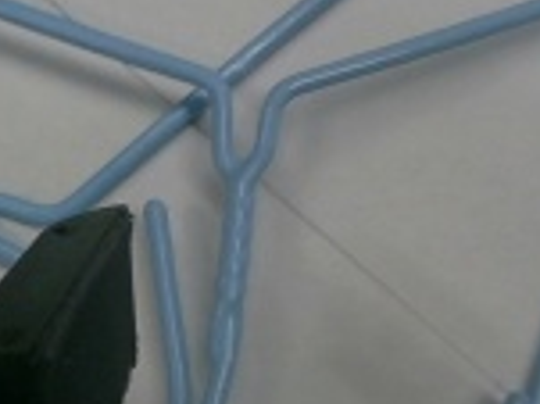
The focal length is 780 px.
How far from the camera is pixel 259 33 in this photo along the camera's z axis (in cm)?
17.4

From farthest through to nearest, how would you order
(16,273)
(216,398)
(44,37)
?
(44,37) → (216,398) → (16,273)

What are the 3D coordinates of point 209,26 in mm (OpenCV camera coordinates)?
(-13, -39, 175)

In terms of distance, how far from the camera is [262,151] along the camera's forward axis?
0.165 m

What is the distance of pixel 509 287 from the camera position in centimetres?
15.6

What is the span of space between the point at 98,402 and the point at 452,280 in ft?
0.302

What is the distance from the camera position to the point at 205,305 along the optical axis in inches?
6.11

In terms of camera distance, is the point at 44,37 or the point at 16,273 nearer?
the point at 16,273

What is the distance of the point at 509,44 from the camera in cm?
17.3

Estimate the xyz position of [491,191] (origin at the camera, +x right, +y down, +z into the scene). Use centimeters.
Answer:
(4.7, -0.2, 16.2)

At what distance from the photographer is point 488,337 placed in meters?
0.153

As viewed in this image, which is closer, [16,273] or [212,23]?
[16,273]

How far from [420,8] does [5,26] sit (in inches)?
3.66

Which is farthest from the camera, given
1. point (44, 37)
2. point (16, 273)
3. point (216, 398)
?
point (44, 37)

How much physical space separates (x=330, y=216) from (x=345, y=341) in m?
0.026

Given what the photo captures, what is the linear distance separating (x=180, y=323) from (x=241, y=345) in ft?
0.042

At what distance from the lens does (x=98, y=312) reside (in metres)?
0.083

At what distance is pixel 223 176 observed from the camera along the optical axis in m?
0.164

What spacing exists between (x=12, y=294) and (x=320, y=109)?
0.103 metres

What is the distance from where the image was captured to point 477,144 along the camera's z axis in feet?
0.544

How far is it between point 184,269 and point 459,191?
5.9cm

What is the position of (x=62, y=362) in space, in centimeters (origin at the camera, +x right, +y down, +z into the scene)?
(-1.9, 1.5, 7.2)
